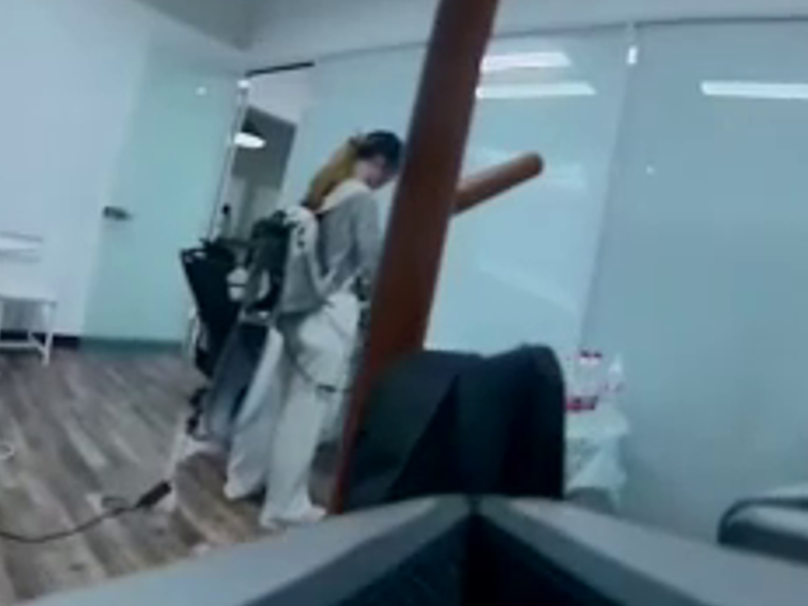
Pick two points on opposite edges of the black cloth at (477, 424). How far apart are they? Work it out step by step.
Physical size ≈ 8.4 cm
Edges: (358, 431), (564, 420)
Size in the image = √((564 - 358)² + (431 - 420)²) = 206 px
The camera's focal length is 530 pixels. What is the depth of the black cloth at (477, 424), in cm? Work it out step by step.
Distance from the camera = focal length · physical size / size in the image = 530 · 8.4 / 206 = 21.6 cm
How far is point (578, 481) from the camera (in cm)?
148.6
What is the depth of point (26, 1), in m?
2.731
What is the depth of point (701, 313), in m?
2.040
